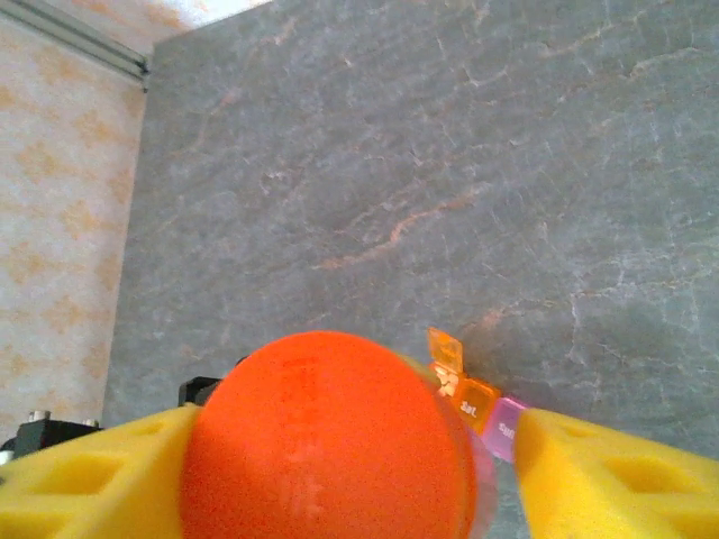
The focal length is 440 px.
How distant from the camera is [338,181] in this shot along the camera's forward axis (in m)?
0.440

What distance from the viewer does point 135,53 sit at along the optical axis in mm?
685

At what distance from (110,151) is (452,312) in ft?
2.037

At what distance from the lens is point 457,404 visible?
1.079 feet

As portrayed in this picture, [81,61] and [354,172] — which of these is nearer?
[354,172]

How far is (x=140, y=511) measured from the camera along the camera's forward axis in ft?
0.210

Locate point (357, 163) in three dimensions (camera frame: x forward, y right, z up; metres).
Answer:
(0.430, -0.006, 0.100)

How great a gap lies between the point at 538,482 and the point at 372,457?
0.035m

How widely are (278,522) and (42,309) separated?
0.713 metres

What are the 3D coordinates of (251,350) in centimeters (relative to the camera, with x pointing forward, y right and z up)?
(48.0, -12.4, -9.3)

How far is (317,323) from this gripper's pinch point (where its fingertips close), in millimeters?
346

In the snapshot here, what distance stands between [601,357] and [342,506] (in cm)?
28.5

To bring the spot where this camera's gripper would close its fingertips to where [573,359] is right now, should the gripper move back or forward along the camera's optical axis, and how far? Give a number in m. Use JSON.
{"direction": "forward", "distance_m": 0.217}

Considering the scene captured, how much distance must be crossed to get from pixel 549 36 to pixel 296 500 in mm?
382

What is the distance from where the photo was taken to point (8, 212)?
23.14 inches

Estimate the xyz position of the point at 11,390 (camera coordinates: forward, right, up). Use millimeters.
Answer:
(600, -486, -172)

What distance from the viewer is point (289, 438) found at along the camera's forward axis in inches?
3.10

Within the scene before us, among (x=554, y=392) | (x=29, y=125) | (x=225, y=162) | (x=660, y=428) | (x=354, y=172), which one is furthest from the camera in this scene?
(x=29, y=125)

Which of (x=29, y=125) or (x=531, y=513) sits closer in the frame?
(x=531, y=513)

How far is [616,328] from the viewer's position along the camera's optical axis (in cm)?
29.8

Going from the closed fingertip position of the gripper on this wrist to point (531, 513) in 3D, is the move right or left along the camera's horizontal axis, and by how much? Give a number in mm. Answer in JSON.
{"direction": "right", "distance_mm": 33}

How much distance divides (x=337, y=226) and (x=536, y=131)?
7.77 inches

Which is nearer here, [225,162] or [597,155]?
[597,155]

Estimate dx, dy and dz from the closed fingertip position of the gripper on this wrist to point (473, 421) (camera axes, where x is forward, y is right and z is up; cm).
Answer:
(22.8, 8.0, -7.9)

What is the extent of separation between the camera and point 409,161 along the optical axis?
399mm

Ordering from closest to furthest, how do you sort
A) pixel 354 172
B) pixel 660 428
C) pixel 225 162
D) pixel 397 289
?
pixel 660 428 < pixel 397 289 < pixel 354 172 < pixel 225 162

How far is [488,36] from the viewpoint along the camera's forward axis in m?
0.371
